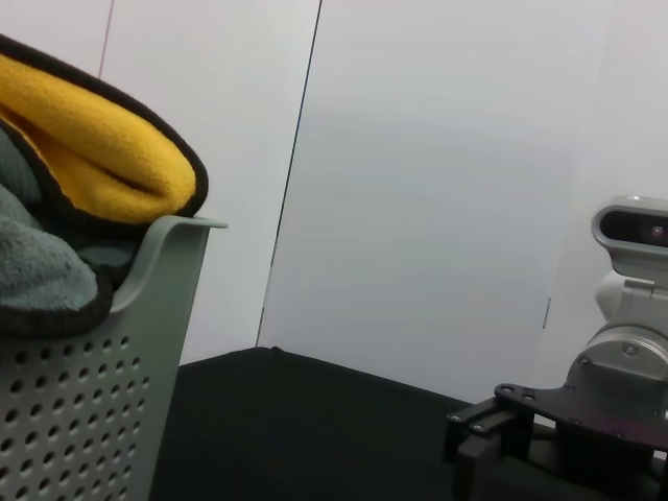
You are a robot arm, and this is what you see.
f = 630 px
the white wall at <437, 188> distance from viewpoint:
0.858 m
the spot at pixel <209, 120> z distance from camera:
0.710 m
the spot at pixel <513, 270> camera depth:
0.828 m
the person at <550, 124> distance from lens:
No person in this image
